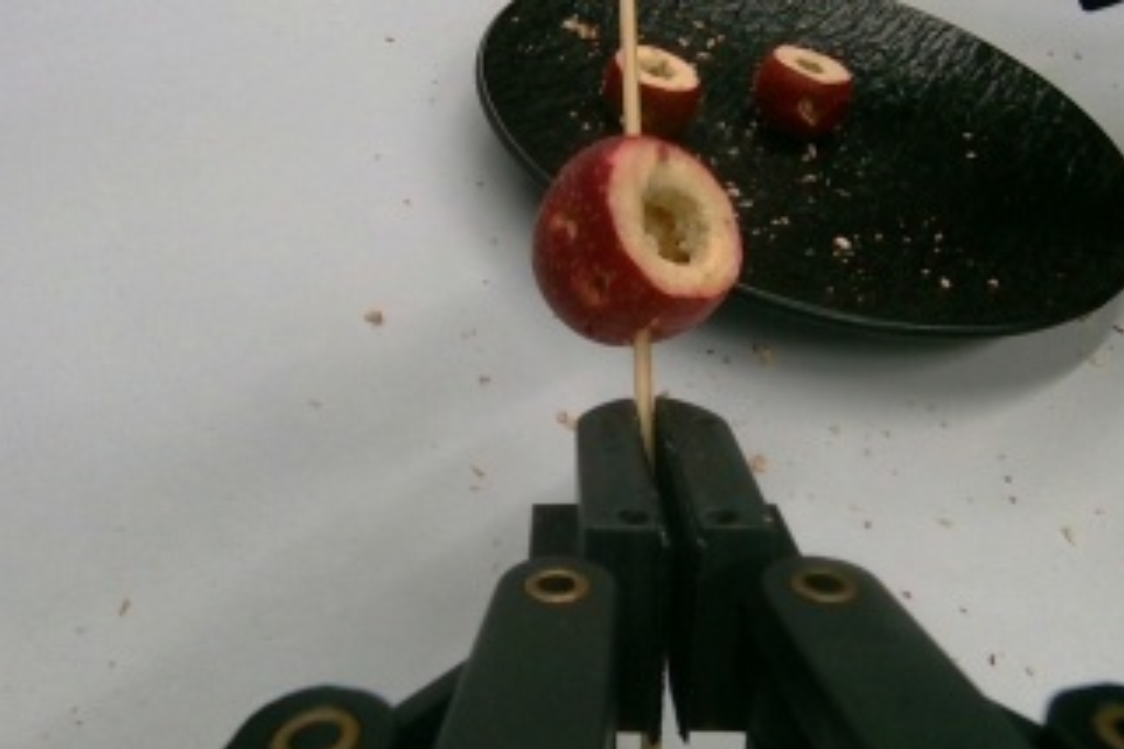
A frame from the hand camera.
<question>What gripper opening do I need for the red cored fruit @ (635,246)? Tell me briefly.</question>
<answer>2.5 centimetres wide.</answer>
<question>Work out which of the red cored fruit @ (635,246) and the black round plate is closer to the camera. Tell me briefly.</question>
<answer>Going with the red cored fruit.</answer>
